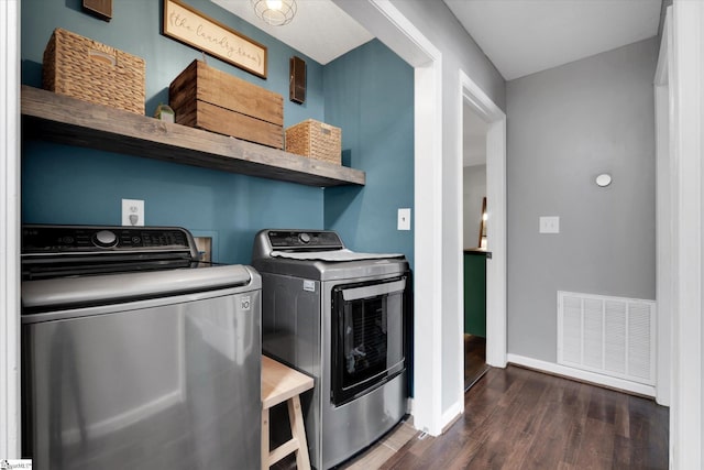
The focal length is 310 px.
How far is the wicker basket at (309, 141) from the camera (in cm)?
191.3
